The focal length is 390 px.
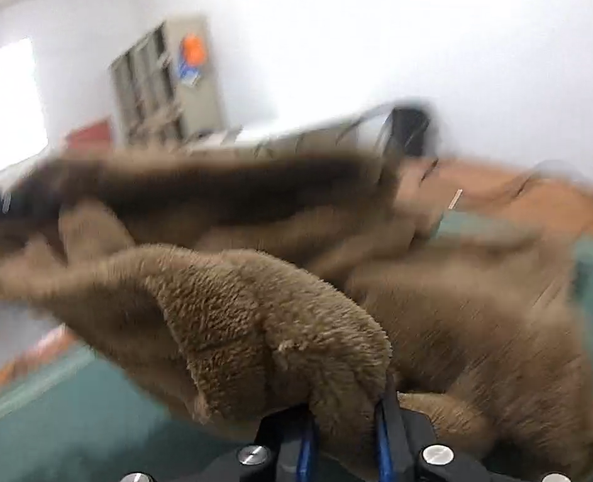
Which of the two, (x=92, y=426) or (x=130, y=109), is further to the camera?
(x=130, y=109)

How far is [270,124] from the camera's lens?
236.5 cm

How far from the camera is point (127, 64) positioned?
3.356 meters

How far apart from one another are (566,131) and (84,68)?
14.977 ft

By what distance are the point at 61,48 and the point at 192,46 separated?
6.494 ft

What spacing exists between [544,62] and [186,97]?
8.596 ft

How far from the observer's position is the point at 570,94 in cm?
128.4

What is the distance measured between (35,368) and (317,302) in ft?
1.186

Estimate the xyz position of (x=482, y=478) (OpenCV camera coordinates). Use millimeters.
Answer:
(35, 46, 58)

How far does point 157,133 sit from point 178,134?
38.8 cm

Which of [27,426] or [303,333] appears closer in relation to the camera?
[303,333]

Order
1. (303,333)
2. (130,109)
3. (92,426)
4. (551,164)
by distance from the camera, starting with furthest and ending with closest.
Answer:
(130,109)
(551,164)
(92,426)
(303,333)

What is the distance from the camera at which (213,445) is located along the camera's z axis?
192mm

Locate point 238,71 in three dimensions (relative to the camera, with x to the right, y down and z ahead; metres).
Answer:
(-0.485, -1.334, 2.820)

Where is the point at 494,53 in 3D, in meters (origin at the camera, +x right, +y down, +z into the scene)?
(0.877, -0.897, 1.470)

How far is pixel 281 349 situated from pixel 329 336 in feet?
0.037

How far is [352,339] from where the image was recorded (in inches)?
3.43

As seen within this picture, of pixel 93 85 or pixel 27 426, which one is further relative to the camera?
pixel 93 85

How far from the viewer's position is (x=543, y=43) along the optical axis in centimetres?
127.5

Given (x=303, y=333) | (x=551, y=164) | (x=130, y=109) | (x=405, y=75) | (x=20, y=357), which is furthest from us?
(x=130, y=109)

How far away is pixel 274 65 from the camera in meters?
2.519

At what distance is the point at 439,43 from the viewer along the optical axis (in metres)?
1.646

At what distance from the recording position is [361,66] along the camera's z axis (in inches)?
80.20
